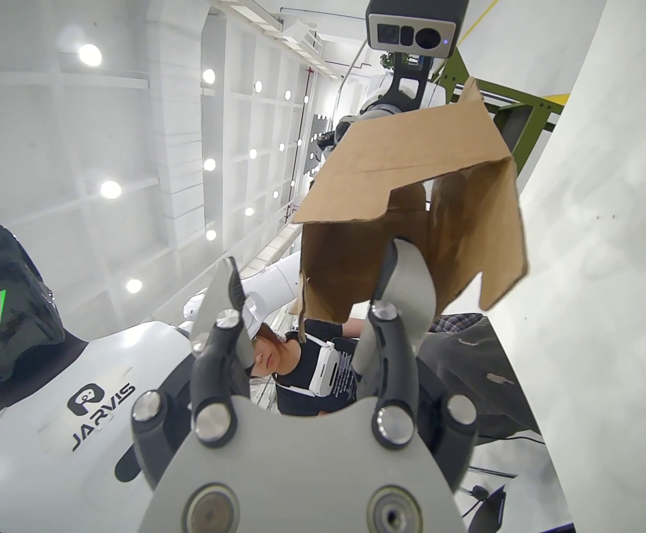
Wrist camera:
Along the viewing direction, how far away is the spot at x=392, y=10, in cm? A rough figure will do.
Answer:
Looks like 15 cm.
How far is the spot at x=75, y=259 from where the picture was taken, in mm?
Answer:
Roughly 3241 mm from the viewpoint.
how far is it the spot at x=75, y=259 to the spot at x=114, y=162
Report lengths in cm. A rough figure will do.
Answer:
I'd say 148 cm.
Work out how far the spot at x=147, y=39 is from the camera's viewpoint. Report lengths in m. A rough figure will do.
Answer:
That's 3.09 m.
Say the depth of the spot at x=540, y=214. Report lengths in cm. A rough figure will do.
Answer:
The camera is 39 cm from the spot at x=540, y=214.
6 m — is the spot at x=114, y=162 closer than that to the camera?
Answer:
yep
